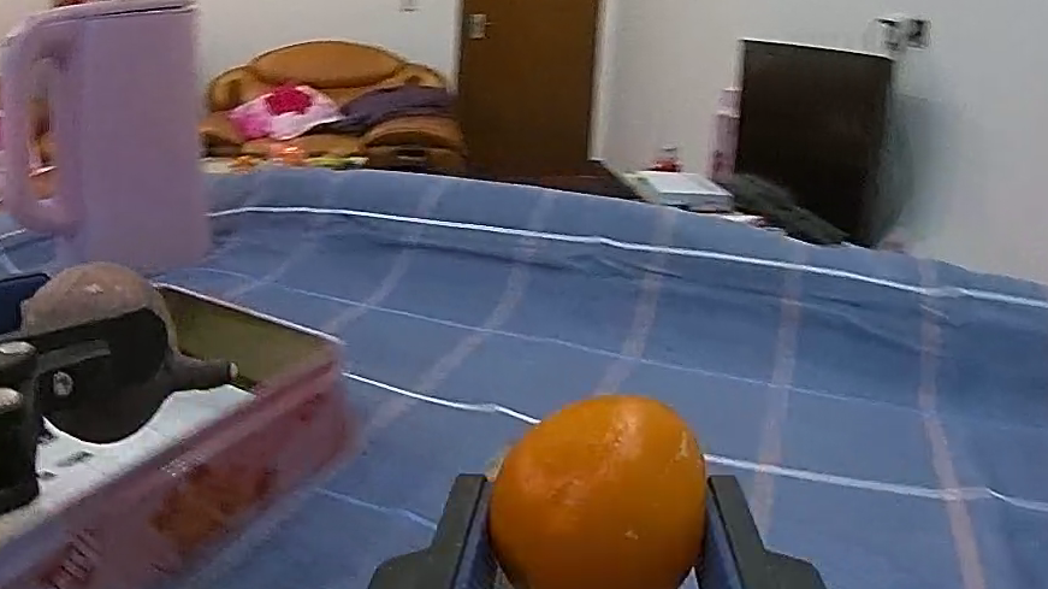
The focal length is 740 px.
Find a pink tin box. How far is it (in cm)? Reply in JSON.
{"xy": [116, 516], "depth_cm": 19.8}
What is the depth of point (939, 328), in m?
0.414
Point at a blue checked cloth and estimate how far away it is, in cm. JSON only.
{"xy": [898, 390], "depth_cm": 40.2}
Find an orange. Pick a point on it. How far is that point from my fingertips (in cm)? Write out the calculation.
Where the fingertips would meet: at (596, 508), depth ≈ 12.9 cm
Orange: at (597, 499), depth ≈ 10.2 cm
Ahead = object depth - fingertip depth = 10.2 - 12.9 = -2.7 cm
Right of the fingertips ≈ 0.0 cm
Down from the fingertips ≈ -0.9 cm
Distance = √(ahead² + right² + down²) = √((-2.7)² + 0.0² + (-0.9)²) = 2.8 cm
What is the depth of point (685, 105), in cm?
314.2
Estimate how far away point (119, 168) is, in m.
0.465
